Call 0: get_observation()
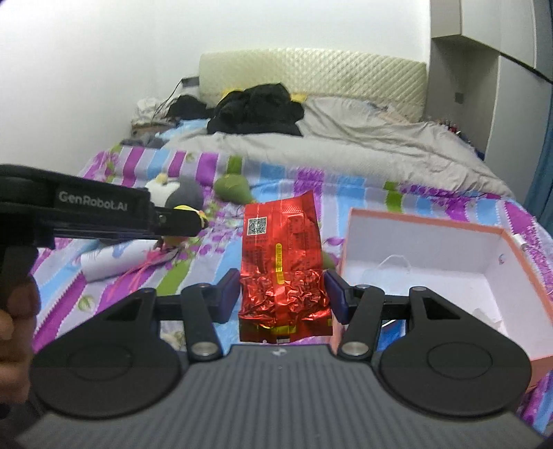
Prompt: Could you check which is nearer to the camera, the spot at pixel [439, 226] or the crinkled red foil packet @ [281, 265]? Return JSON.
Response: {"estimate": "crinkled red foil packet @ [281, 265]"}

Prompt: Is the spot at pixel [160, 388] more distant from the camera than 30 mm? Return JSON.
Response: {"estimate": true}

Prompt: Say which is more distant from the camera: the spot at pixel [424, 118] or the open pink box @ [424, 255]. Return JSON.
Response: {"estimate": "spot at pixel [424, 118]"}

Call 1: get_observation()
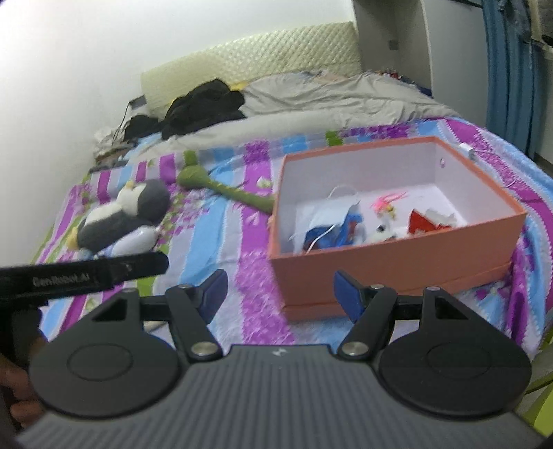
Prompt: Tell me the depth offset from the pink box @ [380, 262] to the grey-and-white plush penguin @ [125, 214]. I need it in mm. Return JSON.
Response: {"estimate_mm": 333}

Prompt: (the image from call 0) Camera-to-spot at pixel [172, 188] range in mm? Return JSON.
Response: {"estimate_mm": 567}

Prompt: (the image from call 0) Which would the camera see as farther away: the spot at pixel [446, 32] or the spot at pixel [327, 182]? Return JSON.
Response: {"estimate": "spot at pixel [446, 32]"}

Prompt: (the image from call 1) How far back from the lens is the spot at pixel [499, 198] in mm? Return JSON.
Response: {"estimate_mm": 265}

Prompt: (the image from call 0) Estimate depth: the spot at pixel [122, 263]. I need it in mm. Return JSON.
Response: {"estimate_mm": 443}

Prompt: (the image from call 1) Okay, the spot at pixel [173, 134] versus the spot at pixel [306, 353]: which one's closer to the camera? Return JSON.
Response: {"estimate": "spot at pixel [306, 353]"}

